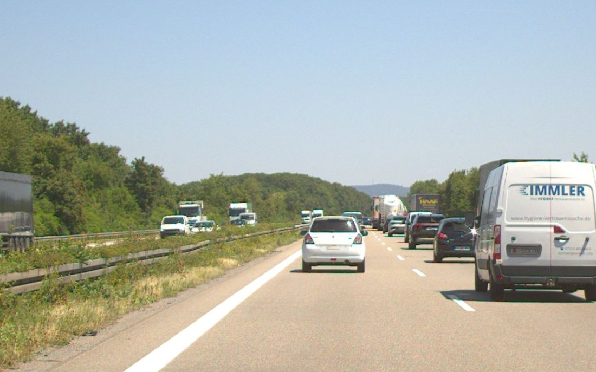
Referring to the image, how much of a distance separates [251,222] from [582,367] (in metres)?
54.5

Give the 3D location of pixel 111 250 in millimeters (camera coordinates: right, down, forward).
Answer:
(-3367, 1157, 33728)

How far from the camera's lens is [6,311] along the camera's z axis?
21.6 m

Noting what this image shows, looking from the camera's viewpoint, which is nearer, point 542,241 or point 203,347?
point 203,347

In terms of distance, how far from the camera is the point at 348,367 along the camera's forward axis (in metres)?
18.5

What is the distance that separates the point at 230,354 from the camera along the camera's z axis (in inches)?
789

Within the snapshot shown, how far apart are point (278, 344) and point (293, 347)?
73cm

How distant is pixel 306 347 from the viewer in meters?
21.2

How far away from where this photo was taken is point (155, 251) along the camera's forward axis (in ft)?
128

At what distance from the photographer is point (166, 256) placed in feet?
136

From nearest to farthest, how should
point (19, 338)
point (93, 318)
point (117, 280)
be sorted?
1. point (19, 338)
2. point (93, 318)
3. point (117, 280)

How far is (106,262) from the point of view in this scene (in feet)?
102

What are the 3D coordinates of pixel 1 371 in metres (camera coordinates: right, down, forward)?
(-2.88, 1.79, 18.14)

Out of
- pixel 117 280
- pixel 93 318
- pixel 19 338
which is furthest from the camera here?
pixel 117 280

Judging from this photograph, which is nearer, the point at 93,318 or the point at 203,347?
the point at 203,347

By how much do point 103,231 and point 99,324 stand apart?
11.1 meters

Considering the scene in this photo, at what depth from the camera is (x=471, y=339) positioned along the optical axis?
22722 mm

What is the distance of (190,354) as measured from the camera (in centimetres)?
2025

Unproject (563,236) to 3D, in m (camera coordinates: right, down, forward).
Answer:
(4.50, 0.85, 31.29)

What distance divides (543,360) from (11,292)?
7184 millimetres

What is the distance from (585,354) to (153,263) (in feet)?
62.4

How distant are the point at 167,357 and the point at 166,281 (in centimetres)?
1798
